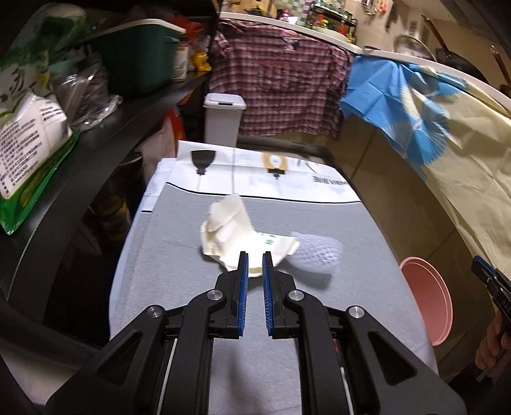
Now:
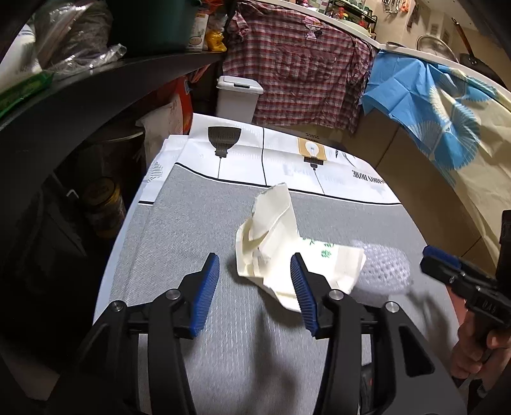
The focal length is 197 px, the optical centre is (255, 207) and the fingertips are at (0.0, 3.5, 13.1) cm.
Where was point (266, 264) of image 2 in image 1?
[222, 247]
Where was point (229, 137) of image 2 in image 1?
[206, 158]
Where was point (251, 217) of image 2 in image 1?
[209, 217]
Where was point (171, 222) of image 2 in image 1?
[163, 223]
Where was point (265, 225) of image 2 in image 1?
[220, 222]
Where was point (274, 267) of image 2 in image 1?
[229, 250]
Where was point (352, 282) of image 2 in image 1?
[279, 259]
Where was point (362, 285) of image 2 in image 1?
[295, 264]
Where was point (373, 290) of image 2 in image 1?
[303, 268]
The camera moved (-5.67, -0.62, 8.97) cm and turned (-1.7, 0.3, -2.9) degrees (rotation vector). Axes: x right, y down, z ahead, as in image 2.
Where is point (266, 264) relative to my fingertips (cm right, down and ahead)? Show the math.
In image 1: (222, 247)
Lens distortion: small
Without the rotation = (222, 247) rotated by (1.7, -0.3, 2.9) degrees = (219, 239)
Shift in x = 219 - 266 = -47 px
Pixels from centre = 219 - 255 = -36 px
Depth = (focal length × move right - pixels from centre × move ahead) / shift = (197 × (-5.67) - (-36) × 8.97) / (-47) = (-1116.99 - (-322.92)) / (-47) = -794.07 / (-47) = 16.9 cm
Right of the camera = (x - centre x) × depth / focal length = (266 - 255) × 16.9 / 197 = 0.9 cm
Down from the camera = (y - centre y) × depth / focal length = (264 - 207) × 16.9 / 197 = 4.9 cm
Offset = (right, down, depth) - fingertips = (0.9, 4.9, 16.9) - (0.0, 3.5, 13.1) = (0.9, 1.4, 3.8) cm
Between the fingers? no
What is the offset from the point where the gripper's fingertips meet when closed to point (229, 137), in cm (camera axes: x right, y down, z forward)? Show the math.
In image 1: (206, 158)
Lens distortion: small
Without the rotation = (206, 158) rotated by (1.7, -0.3, 2.9) degrees = (207, 149)
Shift in x = 207 - 229 = -22 px
Pixels from centre = 207 - 255 = -48 px
Depth = (focal length × move right - pixels from centre × move ahead) / shift = (197 × (-5.67) - (-48) × 8.97) / (-22) = (-1116.99 - (-430.56)) / (-22) = -686.43 / (-22) = 31.2 cm
Right of the camera ≈ -4.5 cm
Down from the camera ≈ -11.9 cm
Offset = (right, down, depth) - fingertips = (-4.5, -11.9, 31.2) - (0.0, 3.5, 13.1) = (-4.5, -15.4, 18.1) cm
Between the fingers? no
